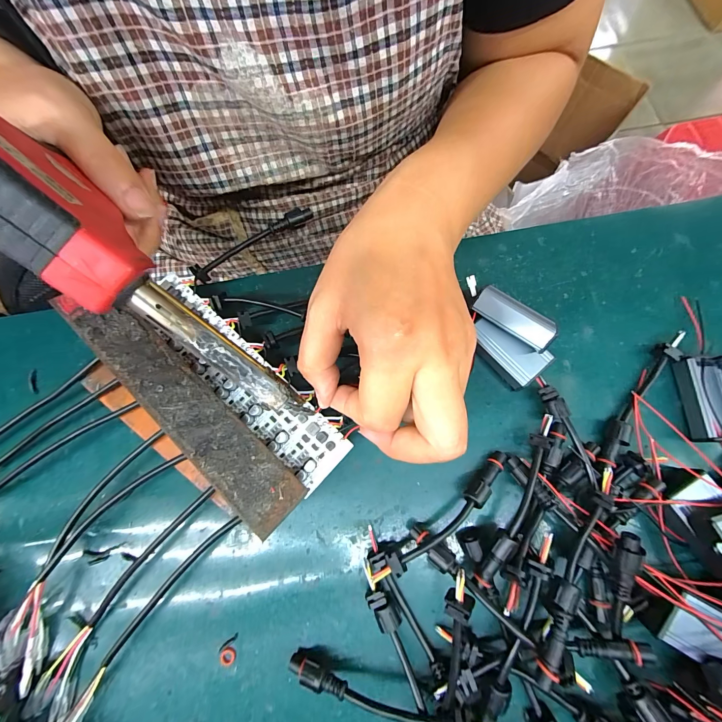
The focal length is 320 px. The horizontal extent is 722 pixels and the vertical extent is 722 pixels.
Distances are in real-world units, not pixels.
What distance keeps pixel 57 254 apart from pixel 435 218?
0.521 feet

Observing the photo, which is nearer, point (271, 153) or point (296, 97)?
point (296, 97)

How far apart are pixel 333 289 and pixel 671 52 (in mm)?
2134

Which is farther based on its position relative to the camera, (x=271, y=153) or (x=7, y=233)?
(x=271, y=153)

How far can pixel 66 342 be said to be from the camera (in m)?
0.238

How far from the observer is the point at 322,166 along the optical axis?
238 millimetres

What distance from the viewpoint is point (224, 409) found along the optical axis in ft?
0.599

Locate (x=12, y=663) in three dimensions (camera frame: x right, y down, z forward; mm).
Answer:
(-195, 169, 179)

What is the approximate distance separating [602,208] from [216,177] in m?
0.598

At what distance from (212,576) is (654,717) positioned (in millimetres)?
235

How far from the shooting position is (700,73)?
1.301 metres

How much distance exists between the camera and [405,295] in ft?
0.455

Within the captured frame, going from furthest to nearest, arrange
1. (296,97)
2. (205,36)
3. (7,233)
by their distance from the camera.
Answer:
(296,97)
(205,36)
(7,233)

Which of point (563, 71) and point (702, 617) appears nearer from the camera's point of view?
point (702, 617)

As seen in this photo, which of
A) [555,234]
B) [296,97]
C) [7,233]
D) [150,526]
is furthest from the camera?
[555,234]

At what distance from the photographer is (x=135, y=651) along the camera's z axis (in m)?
0.189

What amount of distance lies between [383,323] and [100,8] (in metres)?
0.200

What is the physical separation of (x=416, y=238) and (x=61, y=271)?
145mm

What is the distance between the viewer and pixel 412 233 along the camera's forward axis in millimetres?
155

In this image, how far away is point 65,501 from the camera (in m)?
0.211

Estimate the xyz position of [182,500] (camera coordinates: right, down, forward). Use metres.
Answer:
(-0.115, 0.090, 0.207)

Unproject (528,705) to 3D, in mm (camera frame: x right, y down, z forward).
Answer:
(89, 183, 171)

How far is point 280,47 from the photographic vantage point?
0.168m
